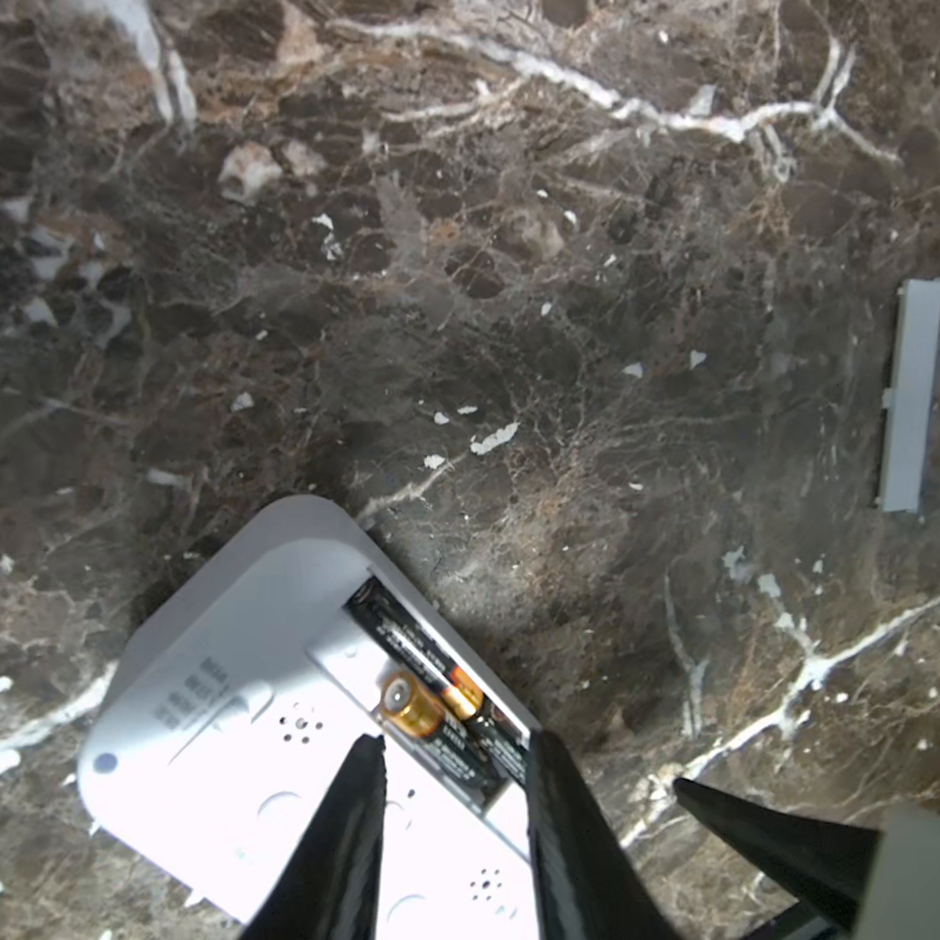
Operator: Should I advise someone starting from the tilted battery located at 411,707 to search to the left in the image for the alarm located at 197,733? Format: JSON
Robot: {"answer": "yes"}
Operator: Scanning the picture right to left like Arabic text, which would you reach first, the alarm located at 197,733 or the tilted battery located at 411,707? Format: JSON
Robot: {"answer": "the tilted battery"}
